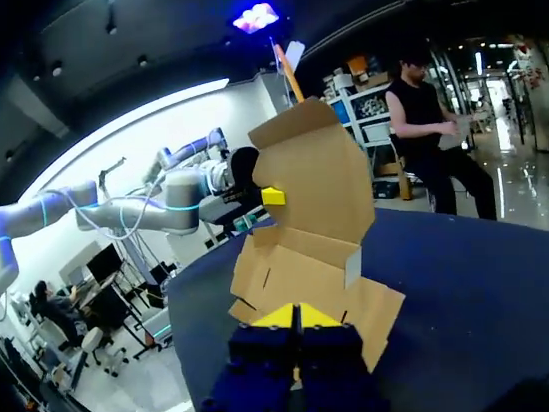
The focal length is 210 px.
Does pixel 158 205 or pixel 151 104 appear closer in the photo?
pixel 158 205

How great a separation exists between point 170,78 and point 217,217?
2713mm

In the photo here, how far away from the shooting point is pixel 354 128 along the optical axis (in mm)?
2653

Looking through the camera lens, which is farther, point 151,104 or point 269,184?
point 151,104

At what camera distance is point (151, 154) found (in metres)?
2.707

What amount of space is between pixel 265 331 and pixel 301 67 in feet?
13.673

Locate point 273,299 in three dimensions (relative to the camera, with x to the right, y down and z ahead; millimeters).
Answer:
(-4, 158, 331)

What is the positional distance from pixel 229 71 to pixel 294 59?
2769 millimetres

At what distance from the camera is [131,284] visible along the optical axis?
5.963ft

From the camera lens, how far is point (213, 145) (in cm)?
144.5

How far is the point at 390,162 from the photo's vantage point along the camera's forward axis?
2.665 m

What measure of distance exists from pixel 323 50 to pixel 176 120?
2.609 metres

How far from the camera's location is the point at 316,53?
111.32 inches

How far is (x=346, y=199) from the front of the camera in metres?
0.225

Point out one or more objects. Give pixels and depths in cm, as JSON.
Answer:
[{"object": "box", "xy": [303, 262], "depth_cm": 31.9}]

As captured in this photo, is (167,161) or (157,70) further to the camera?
(157,70)

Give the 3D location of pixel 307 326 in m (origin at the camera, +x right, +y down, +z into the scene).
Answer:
(0.015, 0.056, 0.085)

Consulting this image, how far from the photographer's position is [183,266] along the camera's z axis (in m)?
2.696
